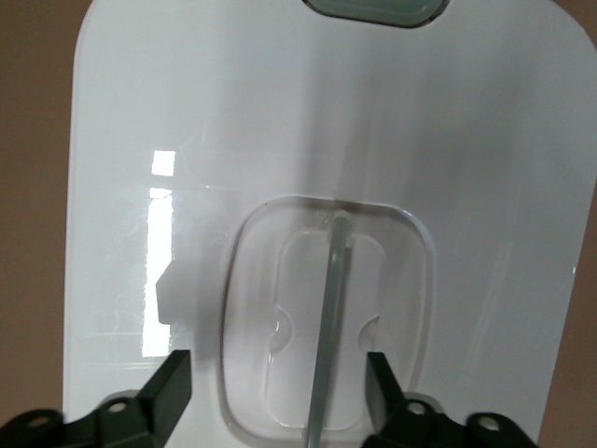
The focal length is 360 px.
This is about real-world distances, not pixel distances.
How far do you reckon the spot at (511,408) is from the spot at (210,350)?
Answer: 7.5 inches.
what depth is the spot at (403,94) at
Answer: 7.7 inches.
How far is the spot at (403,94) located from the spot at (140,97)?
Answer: 5.4 inches.
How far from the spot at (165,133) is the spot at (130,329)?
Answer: 4.2 inches.
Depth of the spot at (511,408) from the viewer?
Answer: 8.8 inches.
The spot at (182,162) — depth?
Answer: 7.3 inches.
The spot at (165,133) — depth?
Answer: 7.1 inches.
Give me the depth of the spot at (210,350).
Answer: 8.0 inches.
